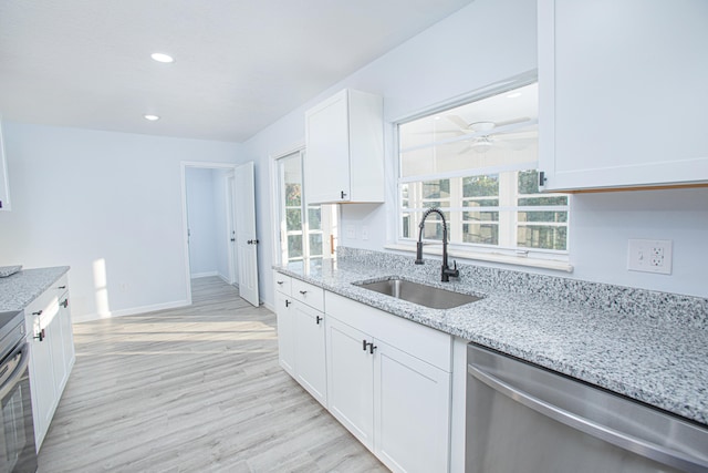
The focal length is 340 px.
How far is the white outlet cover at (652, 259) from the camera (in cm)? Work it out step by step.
Edges: (627, 257), (672, 257)
Actual size ≈ 17.2 cm
Apparent size = 672 − 627 = 45 px
Distance from the camera = focal length × actual size ÷ apparent size = 340 × 17.2 ÷ 45 = 130.0 cm
